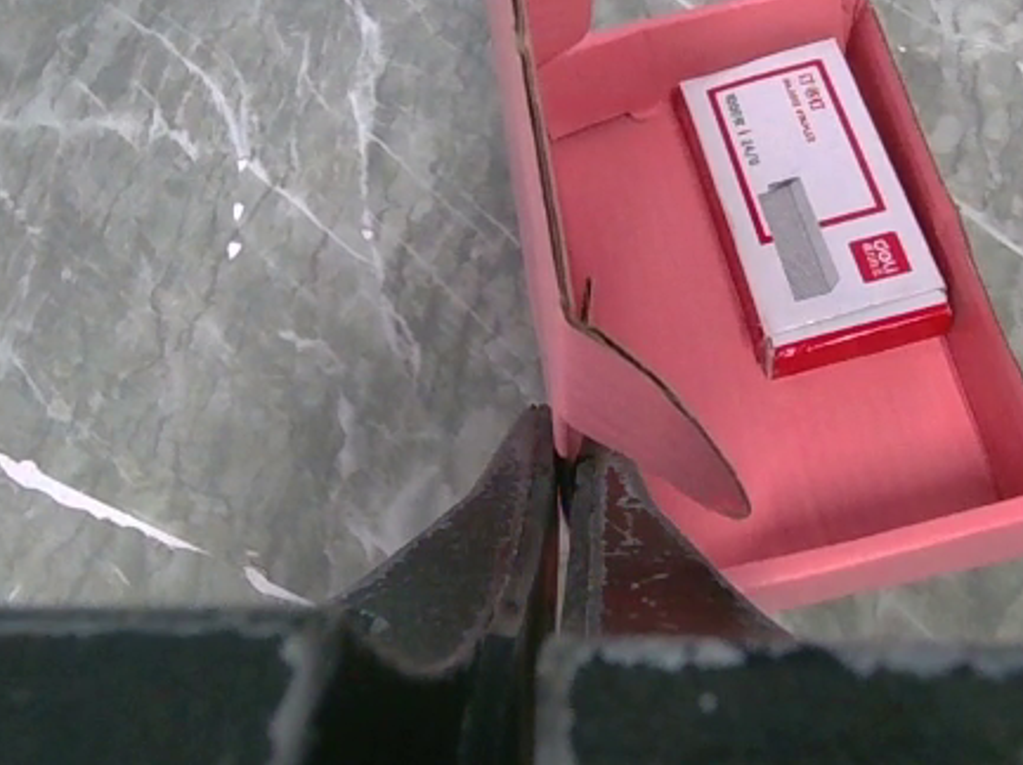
Operator: 20 mm of clearance, enough for the small red-and-white carton @ (828, 249)? Return JSON.
Robot: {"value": false}
Operator: I'd like the distance from the camera to the paper box @ (863, 473). (in mm) Return JSON.
Robot: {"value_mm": 206}
Operator: What's the range from the camera to the small red-and-white carton @ (828, 249) (mm)? Return JSON.
Robot: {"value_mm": 210}
